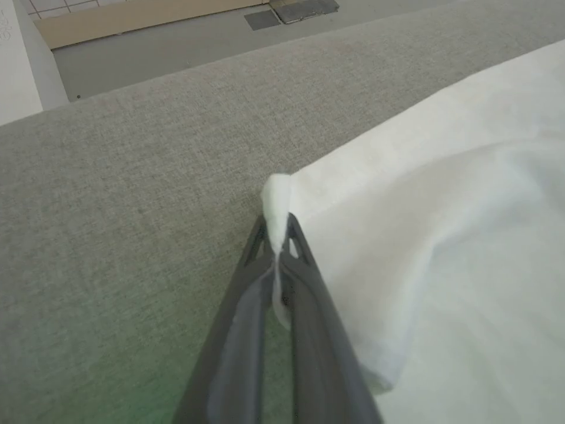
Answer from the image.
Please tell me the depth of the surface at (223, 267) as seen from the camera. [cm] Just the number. 10.9
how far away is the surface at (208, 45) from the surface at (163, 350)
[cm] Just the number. 64.8
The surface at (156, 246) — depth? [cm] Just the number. 10.7
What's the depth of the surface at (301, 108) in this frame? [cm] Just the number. 14.4
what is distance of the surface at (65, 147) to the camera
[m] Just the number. 0.117
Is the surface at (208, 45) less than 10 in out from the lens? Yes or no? no
